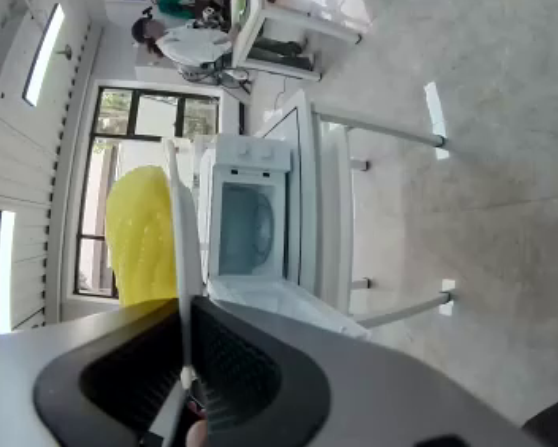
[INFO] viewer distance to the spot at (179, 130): 3646 millimeters.
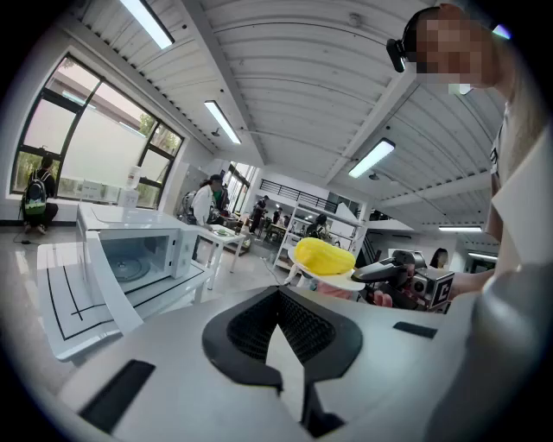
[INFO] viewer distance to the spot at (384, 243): 4017 millimeters.
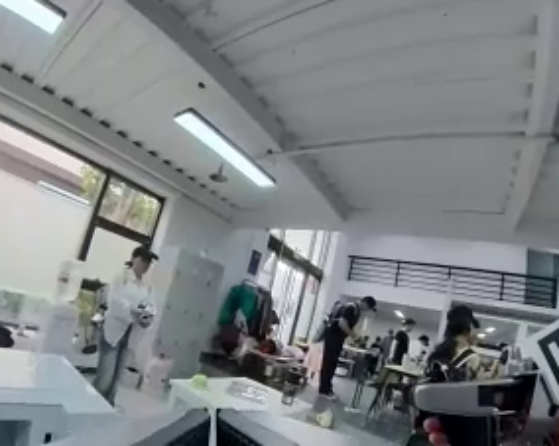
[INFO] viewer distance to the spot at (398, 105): 2179 millimeters.
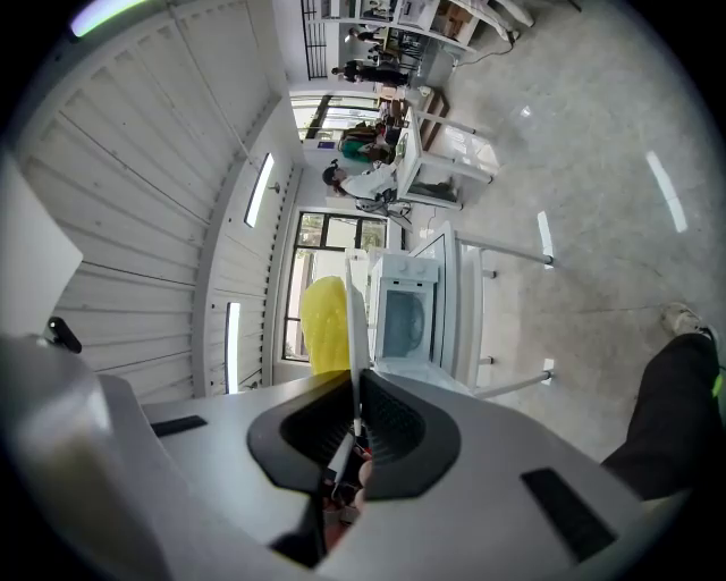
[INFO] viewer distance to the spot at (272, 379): 3373 millimeters.
